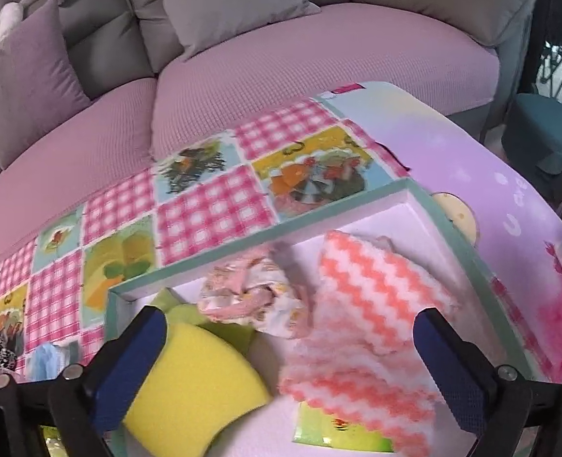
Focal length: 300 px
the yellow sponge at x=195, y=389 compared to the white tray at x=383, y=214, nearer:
The yellow sponge
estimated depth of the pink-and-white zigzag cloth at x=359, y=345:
16.6 cm
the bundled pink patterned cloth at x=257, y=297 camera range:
19.6 cm
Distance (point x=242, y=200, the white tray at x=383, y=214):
14.2 cm
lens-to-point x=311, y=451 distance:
15.7 cm
